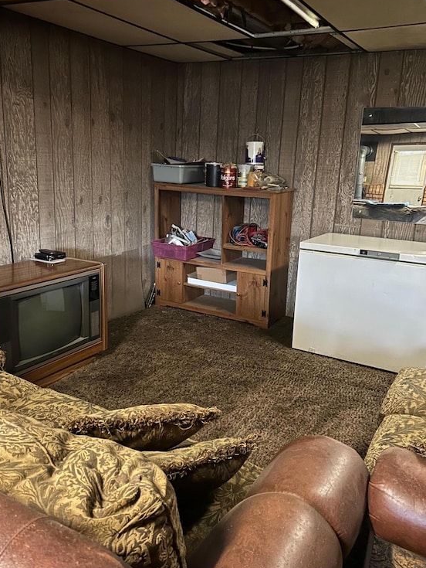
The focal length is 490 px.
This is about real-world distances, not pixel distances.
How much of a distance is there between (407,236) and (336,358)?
1.05 m

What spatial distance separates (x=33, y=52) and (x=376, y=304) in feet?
8.61

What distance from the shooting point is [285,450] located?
1176 millimetres

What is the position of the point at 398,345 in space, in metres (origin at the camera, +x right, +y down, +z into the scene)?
(1.16, 0.38, 3.03)

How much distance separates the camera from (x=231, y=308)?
412 centimetres

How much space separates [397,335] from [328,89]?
1882 mm

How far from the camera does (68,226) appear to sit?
135 inches

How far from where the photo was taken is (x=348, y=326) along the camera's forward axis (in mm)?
3172

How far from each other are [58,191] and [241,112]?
5.48 ft

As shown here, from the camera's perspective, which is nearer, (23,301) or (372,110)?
(23,301)

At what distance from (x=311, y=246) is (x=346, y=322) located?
548mm

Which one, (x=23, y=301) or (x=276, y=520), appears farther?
(x=23, y=301)

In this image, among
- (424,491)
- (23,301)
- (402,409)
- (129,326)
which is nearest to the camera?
(424,491)

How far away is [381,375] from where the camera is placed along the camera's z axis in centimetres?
305

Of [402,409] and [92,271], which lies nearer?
[402,409]

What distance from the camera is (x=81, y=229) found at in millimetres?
3541

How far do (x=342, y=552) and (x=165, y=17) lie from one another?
9.04ft

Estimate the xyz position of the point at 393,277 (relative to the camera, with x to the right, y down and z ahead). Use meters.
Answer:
(1.10, -0.04, 2.95)

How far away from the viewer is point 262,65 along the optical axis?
384 centimetres

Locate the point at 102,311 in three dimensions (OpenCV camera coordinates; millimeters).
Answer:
(-709, 178, 3123)

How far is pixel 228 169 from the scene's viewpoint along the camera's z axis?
3769mm

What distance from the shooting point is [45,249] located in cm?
325

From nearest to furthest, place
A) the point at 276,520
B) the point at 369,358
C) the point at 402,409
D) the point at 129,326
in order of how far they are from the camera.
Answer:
the point at 276,520 < the point at 402,409 < the point at 369,358 < the point at 129,326
